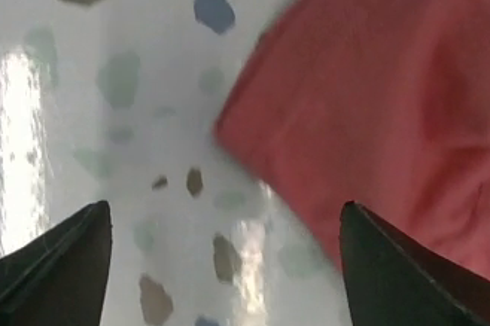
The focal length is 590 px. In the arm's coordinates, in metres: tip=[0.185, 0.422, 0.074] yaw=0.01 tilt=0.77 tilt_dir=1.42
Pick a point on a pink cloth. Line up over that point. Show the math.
Pink cloth: pixel (457, 84)
Going straight down, the gripper lands at: (198, 178)
Error right in the picture ≈ 0.091 m
Error up in the picture ≈ 0.034 m
Picture right, in the arm's axes = (cos(yaw), sin(yaw)) = (cos(0.01), sin(0.01)) = (1.000, 0.010)
Picture up, in the arm's axes = (-sin(yaw), cos(yaw)) = (-0.010, 1.000)
Move = error right · picture right + error up · picture up = 0.091 · (1.000, 0.010) + 0.034 · (-0.010, 1.000) = (0.091, 0.035) m
New position = tip + move = (0.185, 0.422) + (0.091, 0.035) = (0.276, 0.457) m
Length of the move = √(0.091² + 0.035²) = 0.097 m
Lined up to begin with (within 0.02 m)? 0.097 ≥ 0.02, so no
